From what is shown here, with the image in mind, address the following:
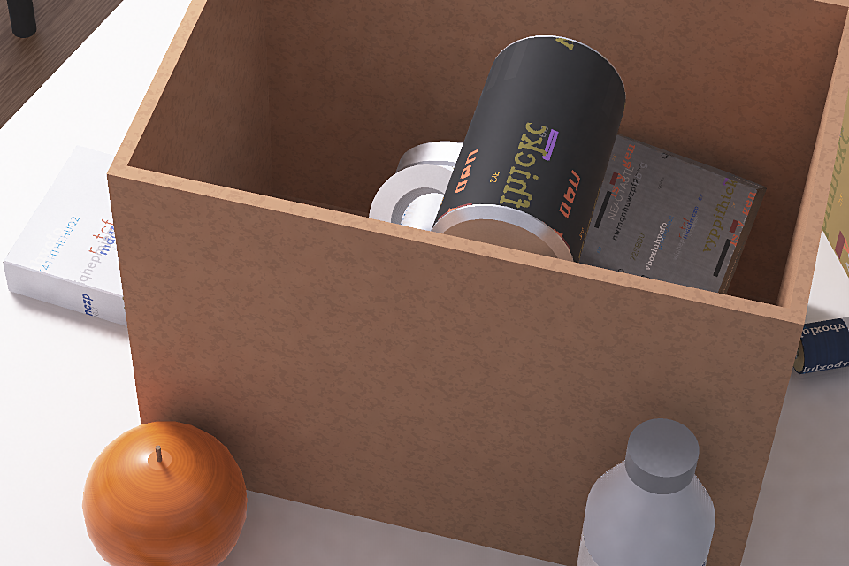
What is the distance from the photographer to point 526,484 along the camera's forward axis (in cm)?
98.8

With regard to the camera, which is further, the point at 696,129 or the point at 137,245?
the point at 696,129

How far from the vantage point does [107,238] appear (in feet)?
3.695

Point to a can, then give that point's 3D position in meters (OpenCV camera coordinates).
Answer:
[536,149], at (0.049, -0.058, 0.918)

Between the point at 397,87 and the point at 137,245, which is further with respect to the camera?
the point at 397,87

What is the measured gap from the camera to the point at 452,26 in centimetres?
104.7

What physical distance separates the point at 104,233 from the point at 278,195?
10.5 centimetres

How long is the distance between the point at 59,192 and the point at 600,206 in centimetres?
29.9

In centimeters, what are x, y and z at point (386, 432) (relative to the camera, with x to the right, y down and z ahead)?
(-1.8, 7.1, 98.7)

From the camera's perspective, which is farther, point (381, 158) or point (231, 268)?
point (381, 158)

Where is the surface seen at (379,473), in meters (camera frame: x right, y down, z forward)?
(-0.022, 0.092, 1.014)

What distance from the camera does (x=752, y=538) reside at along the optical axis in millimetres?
1046

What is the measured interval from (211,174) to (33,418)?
0.162m

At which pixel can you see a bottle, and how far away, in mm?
(650, 504), 887 mm

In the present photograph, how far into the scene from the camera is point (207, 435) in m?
1.004

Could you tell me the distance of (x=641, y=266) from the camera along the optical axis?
106.9cm

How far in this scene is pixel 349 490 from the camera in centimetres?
103.2

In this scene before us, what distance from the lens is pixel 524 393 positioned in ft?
3.067

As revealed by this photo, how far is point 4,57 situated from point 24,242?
4.213 ft
